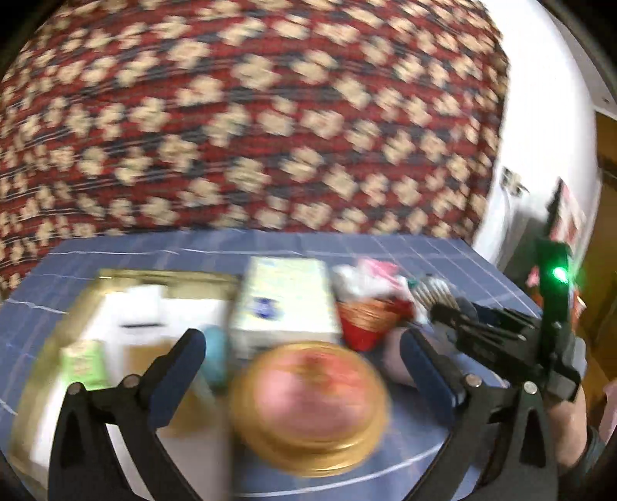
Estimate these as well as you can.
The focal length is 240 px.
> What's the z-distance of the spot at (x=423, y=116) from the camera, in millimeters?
approximately 436 mm
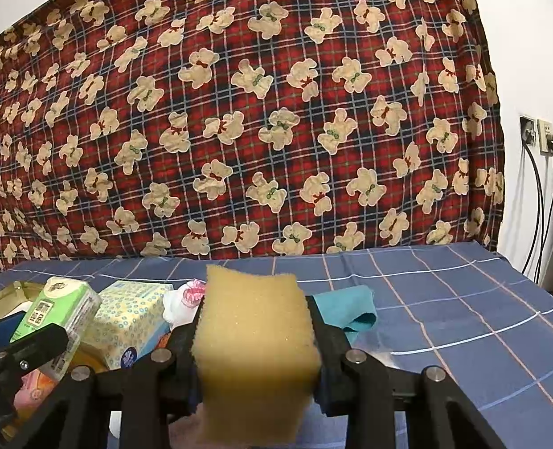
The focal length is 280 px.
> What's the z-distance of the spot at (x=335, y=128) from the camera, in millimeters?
approximately 466 mm
